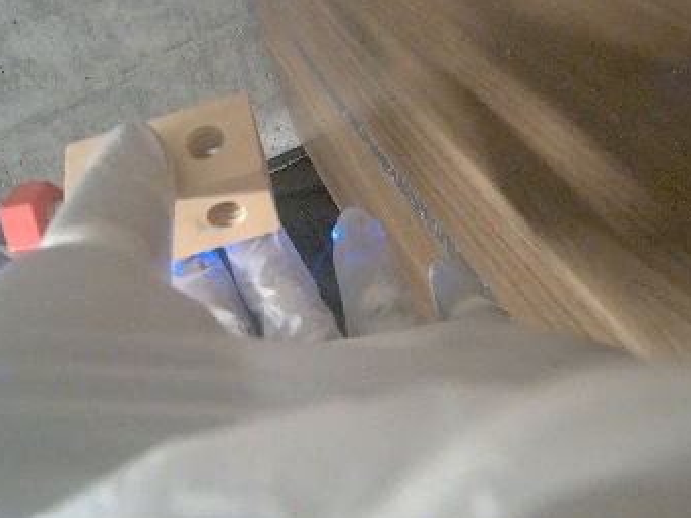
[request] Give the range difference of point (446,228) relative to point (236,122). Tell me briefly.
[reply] 182 mm behind.
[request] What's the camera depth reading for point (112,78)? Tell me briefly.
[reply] Approximately 733 mm.
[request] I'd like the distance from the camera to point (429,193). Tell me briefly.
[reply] Roughly 327 mm from the viewpoint.
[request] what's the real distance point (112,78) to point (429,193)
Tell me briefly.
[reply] Looks like 640 mm.
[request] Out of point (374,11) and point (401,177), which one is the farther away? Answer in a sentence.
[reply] Point (401,177) is the more distant one.
